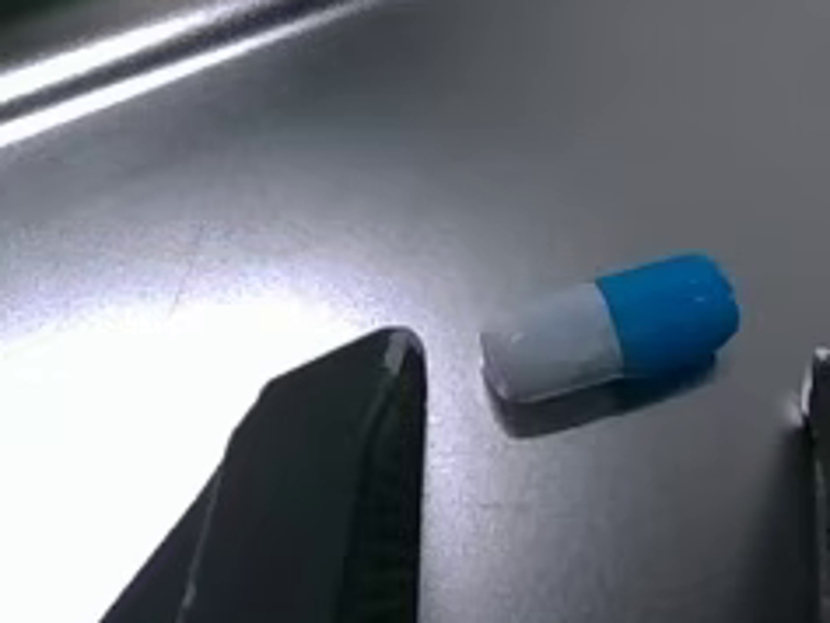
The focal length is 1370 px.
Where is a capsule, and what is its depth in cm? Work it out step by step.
Position in the image: (656, 320)
Opposite edges: (485, 364), (737, 301)
Size in the image = √((737 - 485)² + (364 - 301)²) = 260 px
Real size ≈ 2.0 cm
Depth = focal length × real size / size in the image = 1370 × 2.0 / 260 = 10.5 cm
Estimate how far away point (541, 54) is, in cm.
12.5
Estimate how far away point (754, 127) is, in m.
0.127
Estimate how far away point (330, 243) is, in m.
0.115
